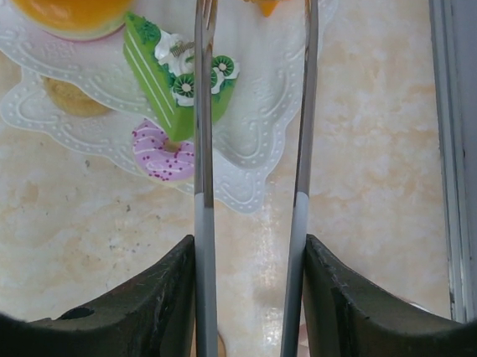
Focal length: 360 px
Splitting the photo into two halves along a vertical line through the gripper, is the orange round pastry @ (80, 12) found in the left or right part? left
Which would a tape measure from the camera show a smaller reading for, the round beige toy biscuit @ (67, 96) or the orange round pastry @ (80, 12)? the orange round pastry
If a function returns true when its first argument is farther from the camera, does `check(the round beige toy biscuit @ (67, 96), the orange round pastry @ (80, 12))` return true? yes
